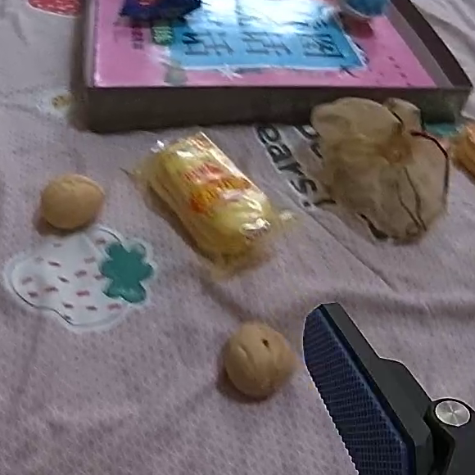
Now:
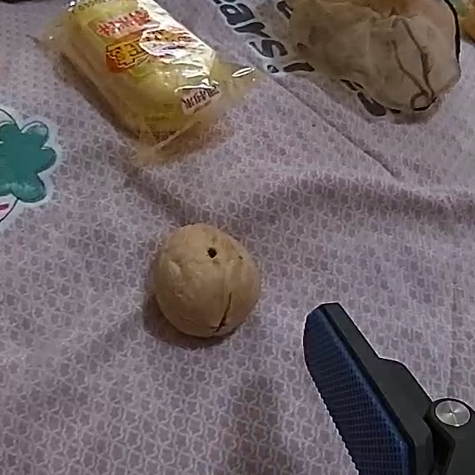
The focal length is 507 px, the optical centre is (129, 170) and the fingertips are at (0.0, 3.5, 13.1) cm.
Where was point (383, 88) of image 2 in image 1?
[387, 220]
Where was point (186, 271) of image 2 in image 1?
[250, 355]
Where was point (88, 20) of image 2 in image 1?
[175, 168]
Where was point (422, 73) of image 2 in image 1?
[415, 209]
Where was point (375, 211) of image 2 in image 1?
[373, 312]
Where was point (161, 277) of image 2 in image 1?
[232, 358]
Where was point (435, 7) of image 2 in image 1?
[431, 152]
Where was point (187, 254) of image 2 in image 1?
[250, 343]
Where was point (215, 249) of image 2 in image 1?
[267, 340]
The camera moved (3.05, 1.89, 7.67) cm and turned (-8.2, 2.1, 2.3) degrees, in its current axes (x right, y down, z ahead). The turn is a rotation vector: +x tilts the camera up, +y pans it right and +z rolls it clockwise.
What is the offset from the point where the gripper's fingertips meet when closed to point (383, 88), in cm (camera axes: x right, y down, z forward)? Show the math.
Same point in image 1: (387, 220)
Lens distortion: too large to triangulate
Depth by eye: about 18.9 cm
Right of the camera: about 10.5 cm
Down from the camera: about -3.4 cm
Offset = (right, down, depth) - fingertips = (10.5, -3.4, 18.9) - (0.0, 3.5, 13.1) = (10.5, -6.9, 5.8) cm
Between the fingers? no
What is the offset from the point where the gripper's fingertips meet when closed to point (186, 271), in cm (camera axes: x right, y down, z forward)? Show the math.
Same point in image 1: (250, 355)
Lens distortion: too large to triangulate
Depth by eye: about 14.2 cm
Right of the camera = (x - centre x) * depth / focal length = (186 - 129) * 14.2 / 507 = 1.6 cm
Down from the camera = (y - centre y) * depth / focal length = (271 - 170) * 14.2 / 507 = 2.8 cm
Offset = (right, down, depth) - fingertips = (1.6, 2.8, 14.2) - (0.0, 3.5, 13.1) = (1.6, -0.7, 1.1) cm
Between the fingers? maybe
